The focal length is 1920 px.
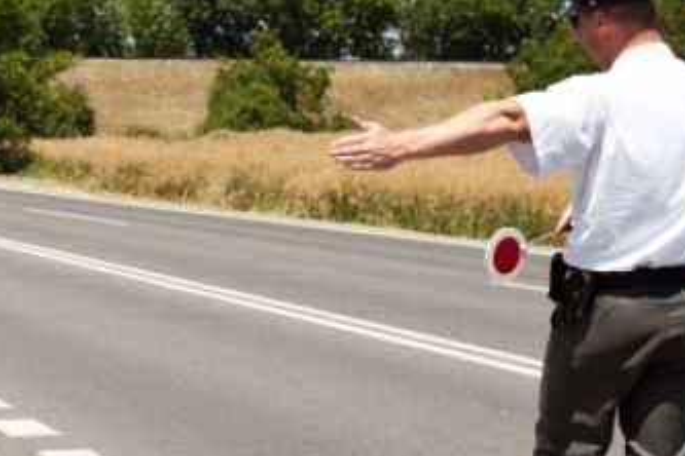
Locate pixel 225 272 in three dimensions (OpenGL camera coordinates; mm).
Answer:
(-1281, -482, -20901)

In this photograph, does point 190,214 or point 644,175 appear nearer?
point 644,175

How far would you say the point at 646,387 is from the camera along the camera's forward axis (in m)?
5.17

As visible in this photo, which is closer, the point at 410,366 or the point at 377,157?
the point at 377,157

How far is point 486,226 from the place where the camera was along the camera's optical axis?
31983 millimetres

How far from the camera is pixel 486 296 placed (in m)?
18.1

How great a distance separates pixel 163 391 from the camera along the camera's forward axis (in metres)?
11.2

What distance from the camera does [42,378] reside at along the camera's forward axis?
11.6 meters

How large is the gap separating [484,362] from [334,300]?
4.79 m

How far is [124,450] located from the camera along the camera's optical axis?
9.00m

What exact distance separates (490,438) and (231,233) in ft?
65.9

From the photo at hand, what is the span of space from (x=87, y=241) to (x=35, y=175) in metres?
38.2

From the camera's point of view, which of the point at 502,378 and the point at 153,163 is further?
the point at 153,163

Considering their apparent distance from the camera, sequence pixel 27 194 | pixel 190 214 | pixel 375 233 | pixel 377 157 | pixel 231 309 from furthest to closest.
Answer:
pixel 27 194, pixel 190 214, pixel 375 233, pixel 231 309, pixel 377 157

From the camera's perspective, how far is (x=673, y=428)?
5160 mm

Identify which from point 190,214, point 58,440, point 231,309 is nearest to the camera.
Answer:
point 58,440

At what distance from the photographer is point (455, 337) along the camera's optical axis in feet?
47.0

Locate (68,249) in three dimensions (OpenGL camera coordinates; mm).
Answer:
(-3479, -272, -24262)

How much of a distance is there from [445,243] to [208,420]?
18198mm

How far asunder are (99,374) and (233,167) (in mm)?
33111

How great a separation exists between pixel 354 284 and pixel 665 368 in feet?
47.0

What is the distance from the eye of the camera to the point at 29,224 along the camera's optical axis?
30443mm

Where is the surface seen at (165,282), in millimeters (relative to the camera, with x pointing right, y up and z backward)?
(-1782, -548, -19249)
